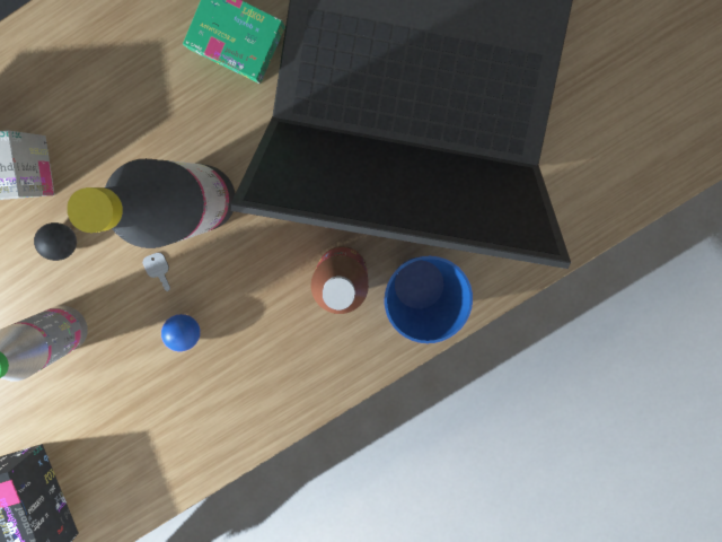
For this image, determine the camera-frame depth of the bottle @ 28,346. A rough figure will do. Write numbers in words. Twenty-four inches.
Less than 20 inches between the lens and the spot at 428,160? No.
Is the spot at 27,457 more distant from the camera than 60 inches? No.
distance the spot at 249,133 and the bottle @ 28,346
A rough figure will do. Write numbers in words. Twelve inches.
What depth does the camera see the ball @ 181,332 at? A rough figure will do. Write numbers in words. Twenty-seven inches.
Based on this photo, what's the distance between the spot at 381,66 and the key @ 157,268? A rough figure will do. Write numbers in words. Fourteen inches.
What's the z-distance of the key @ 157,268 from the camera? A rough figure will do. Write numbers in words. Twenty-eight inches.
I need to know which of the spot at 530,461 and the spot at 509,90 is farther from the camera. The spot at 509,90.
